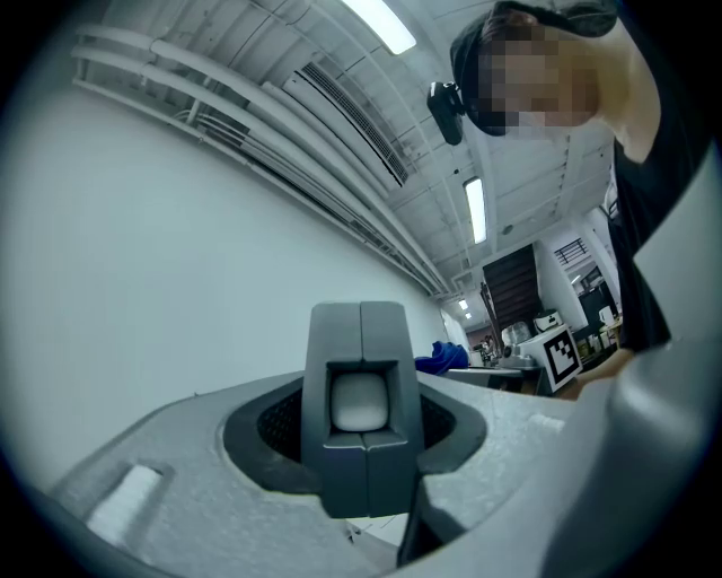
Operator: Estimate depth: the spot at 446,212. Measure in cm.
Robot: Looks like 207.5 cm.
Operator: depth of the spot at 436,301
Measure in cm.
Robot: Roughly 405.0 cm from the viewpoint.
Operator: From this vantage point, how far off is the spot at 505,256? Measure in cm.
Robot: Roughly 293.0 cm.
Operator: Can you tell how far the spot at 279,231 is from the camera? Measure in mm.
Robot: 1096 mm, roughly.
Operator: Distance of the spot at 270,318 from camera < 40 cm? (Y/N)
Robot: N
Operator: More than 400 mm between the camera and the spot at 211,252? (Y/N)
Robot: Y
